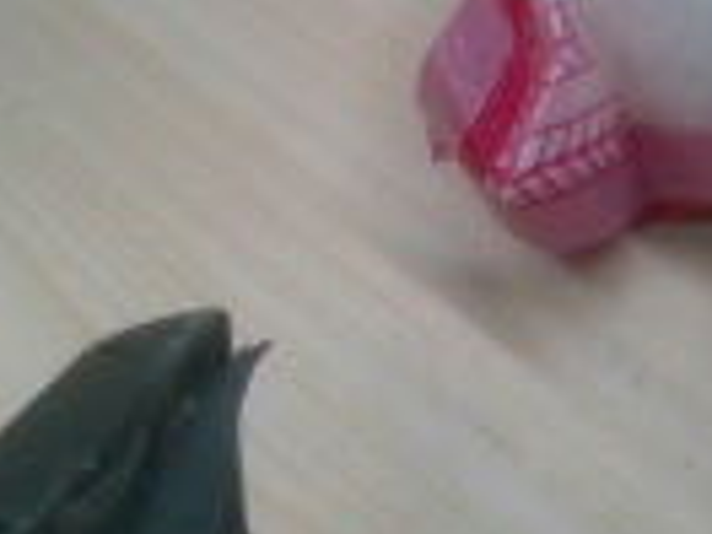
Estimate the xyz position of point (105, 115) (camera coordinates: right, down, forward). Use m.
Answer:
(-0.035, -0.022, 0.179)

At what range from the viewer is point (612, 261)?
14.9cm

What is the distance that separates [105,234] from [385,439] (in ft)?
0.169

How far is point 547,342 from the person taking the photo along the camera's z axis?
0.472 feet

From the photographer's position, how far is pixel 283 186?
6.51 inches

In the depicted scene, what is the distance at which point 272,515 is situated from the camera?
5.42 inches

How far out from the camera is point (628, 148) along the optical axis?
137mm

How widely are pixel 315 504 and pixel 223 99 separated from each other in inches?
2.61

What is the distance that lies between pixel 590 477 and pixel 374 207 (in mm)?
49

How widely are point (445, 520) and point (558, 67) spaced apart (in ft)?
0.175

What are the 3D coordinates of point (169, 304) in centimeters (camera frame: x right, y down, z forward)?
(-2.3, 0.5, 15.7)

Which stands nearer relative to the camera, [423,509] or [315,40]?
[423,509]

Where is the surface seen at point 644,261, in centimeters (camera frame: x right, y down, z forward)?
(3.7, -0.1, 14.8)

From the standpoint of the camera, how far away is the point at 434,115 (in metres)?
0.139

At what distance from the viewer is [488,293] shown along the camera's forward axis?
0.150 metres

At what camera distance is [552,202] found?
136 mm

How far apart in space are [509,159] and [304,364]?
1.47 inches

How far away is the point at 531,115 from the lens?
0.133m
